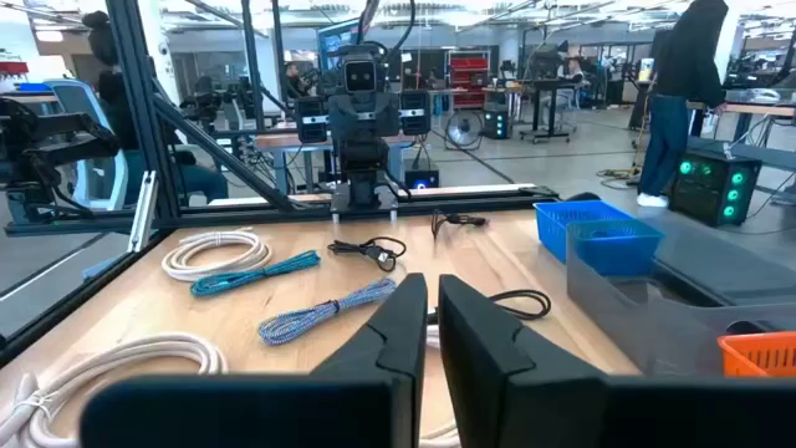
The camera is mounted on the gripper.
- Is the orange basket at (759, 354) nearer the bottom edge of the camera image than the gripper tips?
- yes
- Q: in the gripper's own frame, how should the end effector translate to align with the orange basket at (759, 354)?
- right: 24.3 centimeters and down: 12.9 centimeters
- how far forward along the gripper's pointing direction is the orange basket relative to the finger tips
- ~13.4 centimeters
